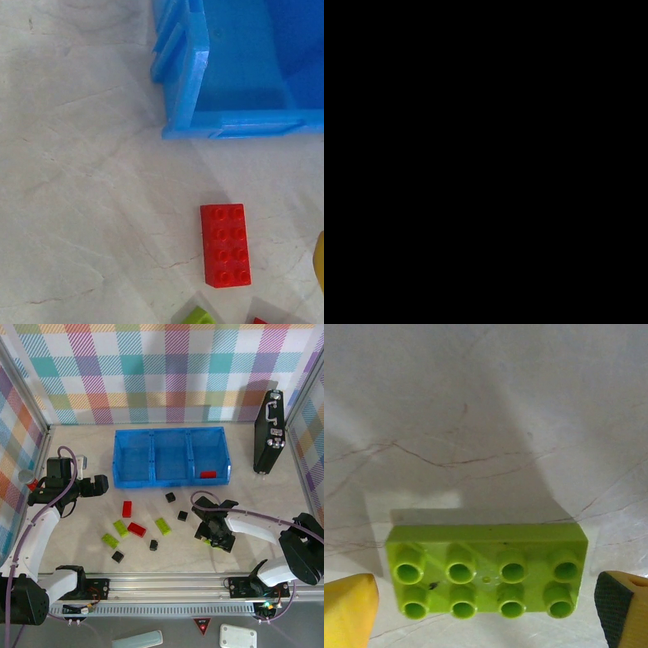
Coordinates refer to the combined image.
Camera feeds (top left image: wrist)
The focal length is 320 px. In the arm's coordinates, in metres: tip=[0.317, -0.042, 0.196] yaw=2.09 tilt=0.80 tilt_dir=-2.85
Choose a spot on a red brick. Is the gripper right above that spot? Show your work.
Red brick: pixel (223, 245)
Going straight down, the gripper lands at: (99, 239)
Offset right in the picture ≈ 0.097 m
Offset up in the picture ≈ -0.005 m
Picture right, in the arm's axes = (cos(yaw), sin(yaw)) = (cos(2.09), sin(2.09)) = (-0.496, 0.868)
Picture up, in the arm's axes = (-sin(yaw), cos(yaw)) = (-0.868, -0.496)
Move = offset right * picture right + offset up * picture up = 0.097 * (-0.496, 0.868) + (-0.005) * (-0.868, -0.496) = (-0.044, 0.087) m
New position = tip + move = (0.317, -0.042) + (-0.044, 0.087) = (0.273, 0.045) m
Length of the move = sqrt((-0.044)^2 + 0.087^2) = 0.097 m
Lined up (within 0.02 m)? 0.097 >= 0.02, so no
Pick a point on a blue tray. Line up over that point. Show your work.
Blue tray: pixel (244, 124)
Going straight down, the gripper lands at: (99, 239)
Offset right in the picture ≈ 0.104 m
Offset up in the picture ≈ 0.085 m
Picture right, in the arm's axes = (cos(yaw), sin(yaw)) = (cos(2.09), sin(2.09)) = (-0.496, 0.868)
Picture up, in the arm's axes = (-sin(yaw), cos(yaw)) = (-0.868, -0.496)
Move = offset right * picture right + offset up * picture up = 0.104 * (-0.496, 0.868) + 0.085 * (-0.868, -0.496) = (-0.125, 0.048) m
New position = tip + move = (0.317, -0.042) + (-0.125, 0.048) = (0.192, 0.006) m
Length of the move = sqrt((-0.125)^2 + 0.048^2) = 0.134 m
Lined up before moving (within 0.02 m)? 0.134 >= 0.02, so no
